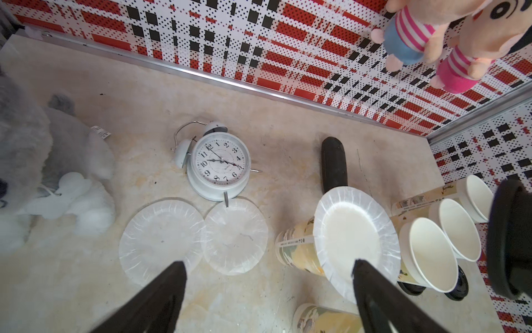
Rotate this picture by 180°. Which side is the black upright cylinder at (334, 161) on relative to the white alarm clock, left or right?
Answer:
Left
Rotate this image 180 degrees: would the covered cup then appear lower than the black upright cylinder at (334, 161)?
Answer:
No
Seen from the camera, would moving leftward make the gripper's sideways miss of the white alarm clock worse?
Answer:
No
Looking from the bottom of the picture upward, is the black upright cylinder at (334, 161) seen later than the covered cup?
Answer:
Yes
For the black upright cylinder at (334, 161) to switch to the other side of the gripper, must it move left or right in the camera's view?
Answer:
Left
